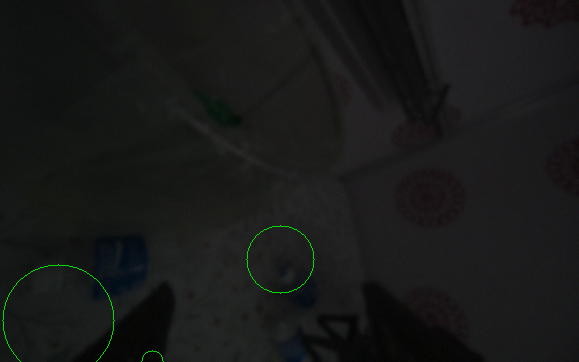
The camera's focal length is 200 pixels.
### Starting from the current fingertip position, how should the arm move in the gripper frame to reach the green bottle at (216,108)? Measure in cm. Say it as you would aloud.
Seven centimetres to the left / five centimetres up / eighteen centimetres forward.

